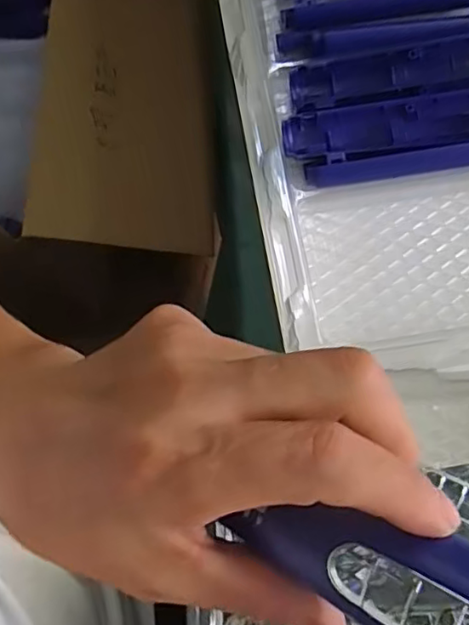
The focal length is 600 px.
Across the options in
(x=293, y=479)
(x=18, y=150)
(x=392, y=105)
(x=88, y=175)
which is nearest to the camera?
(x=293, y=479)

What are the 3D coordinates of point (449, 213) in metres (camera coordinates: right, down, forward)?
(0.143, -0.066, 0.390)

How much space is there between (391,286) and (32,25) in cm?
55.0

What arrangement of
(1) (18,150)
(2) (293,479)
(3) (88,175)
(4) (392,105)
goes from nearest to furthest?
1. (2) (293,479)
2. (4) (392,105)
3. (1) (18,150)
4. (3) (88,175)

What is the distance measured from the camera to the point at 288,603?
19.3 centimetres

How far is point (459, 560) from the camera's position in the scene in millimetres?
168

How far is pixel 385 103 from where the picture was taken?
1.273 feet

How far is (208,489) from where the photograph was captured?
0.160m

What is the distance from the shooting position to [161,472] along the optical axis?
6.39 inches

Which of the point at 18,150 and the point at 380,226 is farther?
the point at 18,150

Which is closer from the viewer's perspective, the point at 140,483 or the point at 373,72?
the point at 140,483

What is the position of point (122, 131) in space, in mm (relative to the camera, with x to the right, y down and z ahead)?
(-138, -225, 740)

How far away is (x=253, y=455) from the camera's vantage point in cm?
16.0

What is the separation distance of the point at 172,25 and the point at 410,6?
0.324 m

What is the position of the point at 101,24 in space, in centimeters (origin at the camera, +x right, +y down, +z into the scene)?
(-15.0, -32.8, 67.3)

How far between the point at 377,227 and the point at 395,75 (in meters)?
0.115

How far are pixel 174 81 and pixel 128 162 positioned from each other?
130mm

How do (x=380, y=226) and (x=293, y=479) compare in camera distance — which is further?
(x=380, y=226)

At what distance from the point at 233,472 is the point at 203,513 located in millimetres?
14

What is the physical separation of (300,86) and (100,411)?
311 millimetres

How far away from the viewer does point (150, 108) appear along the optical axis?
0.717 metres

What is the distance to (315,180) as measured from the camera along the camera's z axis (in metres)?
0.383

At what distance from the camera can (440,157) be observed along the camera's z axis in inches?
14.81
